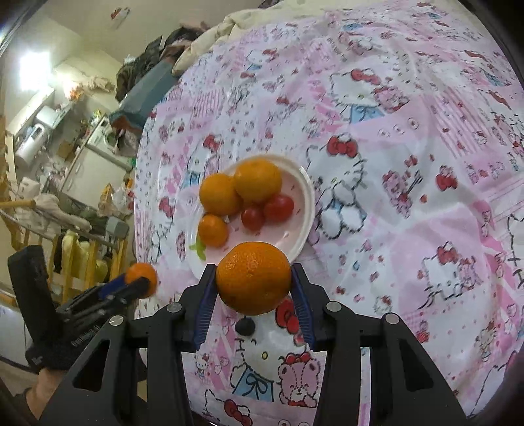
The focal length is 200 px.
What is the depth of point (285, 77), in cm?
35.4
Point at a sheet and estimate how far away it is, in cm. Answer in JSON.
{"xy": [397, 107], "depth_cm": 18.6}
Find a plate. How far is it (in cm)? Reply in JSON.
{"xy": [288, 235], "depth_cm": 23.6}
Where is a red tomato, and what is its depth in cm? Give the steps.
Location: (279, 207)
Edge pixels: (265, 203), (292, 212)
Span in pixels = √((292 − 265)² + (212 − 203)²) = 28 px
True span ≈ 3.4 cm
Depth = focal length × true span / span in pixels = 200 × 3.4 / 28 = 24.3 cm
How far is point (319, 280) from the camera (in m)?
0.193
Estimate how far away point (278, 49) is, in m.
0.414
